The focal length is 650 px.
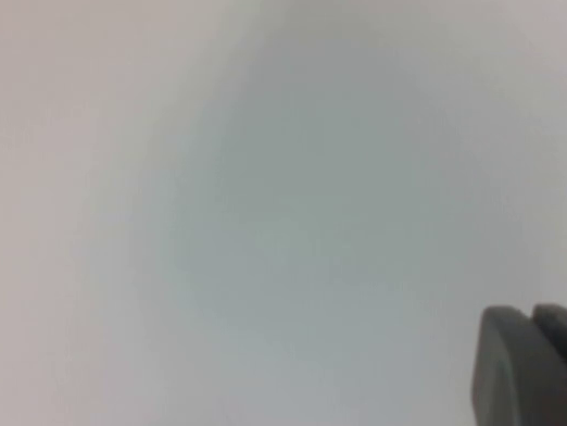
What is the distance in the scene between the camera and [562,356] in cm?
9.5

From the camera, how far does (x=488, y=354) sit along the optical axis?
113 mm

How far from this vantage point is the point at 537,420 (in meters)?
0.08

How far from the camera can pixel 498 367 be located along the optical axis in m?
0.10

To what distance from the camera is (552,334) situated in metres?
0.10

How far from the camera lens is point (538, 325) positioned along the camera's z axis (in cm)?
10.5
